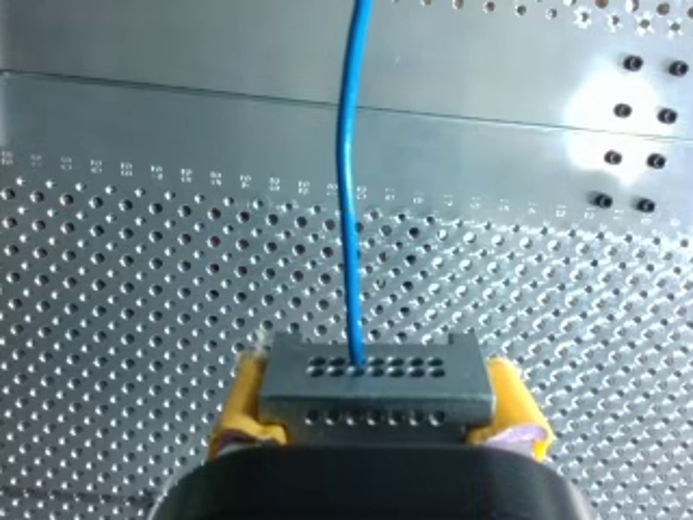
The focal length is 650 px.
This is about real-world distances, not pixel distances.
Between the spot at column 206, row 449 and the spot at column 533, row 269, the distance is 11.2 inches.
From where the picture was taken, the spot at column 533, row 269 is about 18.2 inches away.
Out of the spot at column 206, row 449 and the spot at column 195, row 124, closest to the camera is the spot at column 195, row 124.
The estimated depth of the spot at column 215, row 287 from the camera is 18.6 inches.
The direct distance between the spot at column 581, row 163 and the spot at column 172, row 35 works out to 11.1 inches.
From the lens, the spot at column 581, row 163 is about 17.3 inches away.
